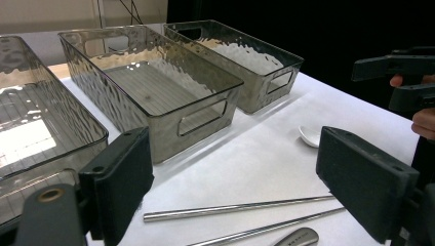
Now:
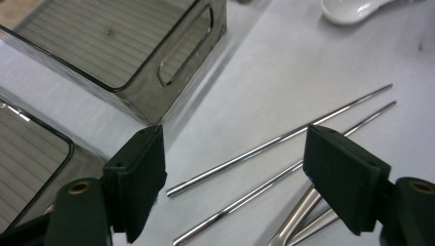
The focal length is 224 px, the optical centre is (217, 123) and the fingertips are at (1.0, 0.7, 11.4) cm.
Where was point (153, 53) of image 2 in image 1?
[183, 107]
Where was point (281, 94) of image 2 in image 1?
[260, 176]
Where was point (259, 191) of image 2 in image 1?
[223, 241]
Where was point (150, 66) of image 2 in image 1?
[178, 113]
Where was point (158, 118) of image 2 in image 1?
[160, 160]
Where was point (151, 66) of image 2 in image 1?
[178, 114]
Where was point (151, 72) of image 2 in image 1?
[176, 118]
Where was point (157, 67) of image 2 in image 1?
[180, 118]
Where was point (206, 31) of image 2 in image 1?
[218, 115]
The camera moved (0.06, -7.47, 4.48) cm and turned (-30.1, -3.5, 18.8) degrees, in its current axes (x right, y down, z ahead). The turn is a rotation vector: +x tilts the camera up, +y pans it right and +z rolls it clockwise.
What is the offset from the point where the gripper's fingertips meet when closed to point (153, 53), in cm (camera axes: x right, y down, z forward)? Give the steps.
Match in image 1: (183, 107)
Lens distortion: small
Corrected for the turn = (183, 107) rotated by (30.1, 3.5, -18.8) degrees = (166, -13)
Disparity in y = -13 − 53 = -66 px
Pixels from centre = -13 − 123 = -136 px
Depth = (focal length × move down − pixels from centre × move ahead) / disparity = (224 × (-7.47) − (-136) × 4.48) / (-66) = (-1673.28 − (-609.28)) / (-66) = -1064 / (-66) = 16.1 cm
Right of the camera = (x − centre x) × depth / focal length = (153 − 217) × 16.1 / 224 = -4.6 cm
Down from the camera = (y − centre y) × depth / focal length = (53 − 123) × 16.1 / 224 = -5.0 cm
Offset = (right, down, depth) − fingertips = (-4.6, -5.0, 16.1) − (1.0, 0.7, 11.4) = (-5.6, -5.7, 4.7) cm
Would closing now pinch that exact spot? no
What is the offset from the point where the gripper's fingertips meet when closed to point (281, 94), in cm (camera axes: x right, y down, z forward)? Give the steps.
Match in image 1: (260, 176)
Lens distortion: small
Corrected for the turn = (260, 176) rotated by (30.1, 3.5, -18.8) degrees = (272, 37)
Disparity in y = 37 − 94 = -57 px
Pixels from centre = 37 − 123 = -86 px
Depth = (focal length × move down − pixels from centre × move ahead) / disparity = (224 × (-7.47) − (-86) × 4.48) / (-57) = (-1673.28 − (-385.28)) / (-57) = -1288 / (-57) = 22.6 cm
Right of the camera = (x − centre x) × depth / focal length = (281 − 217) × 22.6 / 224 = 6.5 cm
Down from the camera = (y − centre y) × depth / focal length = (94 − 123) × 22.6 / 224 = -2.9 cm
Offset = (right, down, depth) − fingertips = (6.5, -2.9, 22.6) − (1.0, 0.7, 11.4) = (5.5, -3.6, 11.2) cm
Would closing now pinch that exact spot? no
